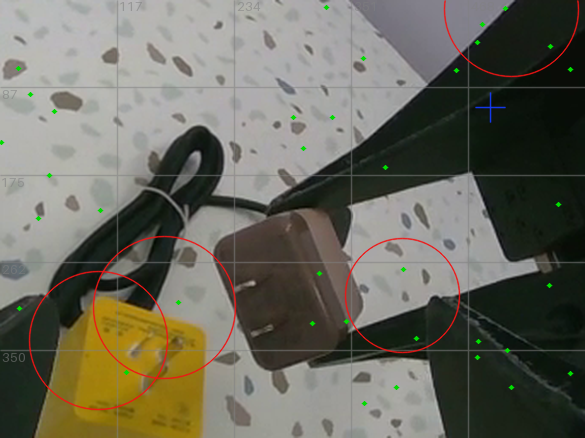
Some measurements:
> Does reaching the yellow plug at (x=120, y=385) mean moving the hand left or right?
Left.
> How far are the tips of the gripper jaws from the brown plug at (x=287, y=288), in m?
Roughly 0.039 metres.
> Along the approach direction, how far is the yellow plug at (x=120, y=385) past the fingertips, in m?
Roughly 0.051 metres.
